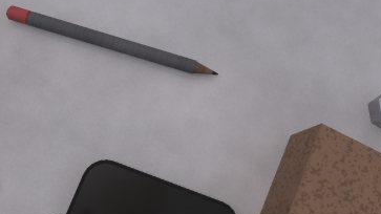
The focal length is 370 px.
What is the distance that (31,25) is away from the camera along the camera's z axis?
0.189m

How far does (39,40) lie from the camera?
0.192 m

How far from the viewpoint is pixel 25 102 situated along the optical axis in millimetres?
184

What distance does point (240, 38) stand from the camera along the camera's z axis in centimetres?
20.9

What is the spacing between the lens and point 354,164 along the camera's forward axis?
0.533ft

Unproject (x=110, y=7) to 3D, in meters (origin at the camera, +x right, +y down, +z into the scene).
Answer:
(-0.044, -0.054, 0.201)

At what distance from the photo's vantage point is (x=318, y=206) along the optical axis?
15.6cm

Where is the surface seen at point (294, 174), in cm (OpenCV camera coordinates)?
(4.6, 3.0, 16.8)

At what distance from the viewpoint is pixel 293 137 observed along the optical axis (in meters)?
0.193

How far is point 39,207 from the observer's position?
17.4 cm

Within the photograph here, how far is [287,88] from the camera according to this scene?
206 mm

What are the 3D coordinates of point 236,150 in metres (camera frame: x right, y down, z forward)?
(0.024, 0.022, 0.194)
